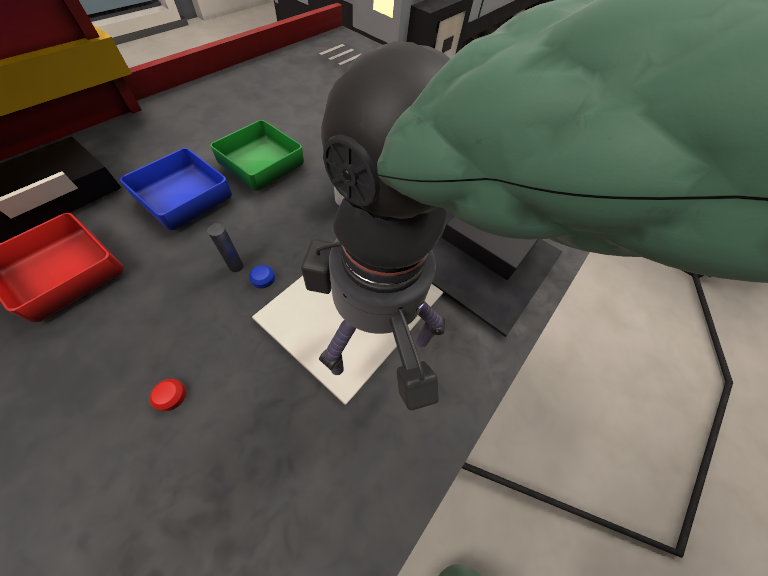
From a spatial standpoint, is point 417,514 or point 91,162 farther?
point 91,162

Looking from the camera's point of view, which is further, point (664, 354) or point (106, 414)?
point (664, 354)

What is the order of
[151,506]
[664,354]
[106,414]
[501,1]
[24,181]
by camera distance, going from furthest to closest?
[501,1], [664,354], [24,181], [106,414], [151,506]

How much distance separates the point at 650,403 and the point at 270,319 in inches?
64.64

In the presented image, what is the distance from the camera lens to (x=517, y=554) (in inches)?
40.59

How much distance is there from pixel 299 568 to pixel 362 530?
68 millimetres

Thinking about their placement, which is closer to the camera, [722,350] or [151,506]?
[151,506]

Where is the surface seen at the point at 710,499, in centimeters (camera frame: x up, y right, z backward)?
(-78.8, 121.7, -116.4)

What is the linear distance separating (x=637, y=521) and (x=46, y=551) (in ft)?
5.167

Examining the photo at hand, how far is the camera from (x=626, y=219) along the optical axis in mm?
79

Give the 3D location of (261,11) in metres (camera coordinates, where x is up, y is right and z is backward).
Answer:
(2.684, -1.189, -3.032)

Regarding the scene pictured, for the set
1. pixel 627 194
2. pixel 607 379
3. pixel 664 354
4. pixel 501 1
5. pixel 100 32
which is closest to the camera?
pixel 627 194

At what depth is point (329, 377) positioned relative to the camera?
0.401m

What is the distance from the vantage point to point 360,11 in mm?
2087

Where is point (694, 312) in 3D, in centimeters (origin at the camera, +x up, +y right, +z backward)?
(-12.6, 159.5, -160.5)

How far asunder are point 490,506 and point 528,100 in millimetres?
1341

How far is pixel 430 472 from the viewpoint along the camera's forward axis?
0.363 m

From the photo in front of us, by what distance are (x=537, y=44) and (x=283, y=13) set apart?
334.4 centimetres

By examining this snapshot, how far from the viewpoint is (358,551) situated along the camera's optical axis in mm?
321

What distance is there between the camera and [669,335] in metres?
1.520

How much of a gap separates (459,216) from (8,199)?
644mm

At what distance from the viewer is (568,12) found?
8.7cm

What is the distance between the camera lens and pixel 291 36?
2.835ft
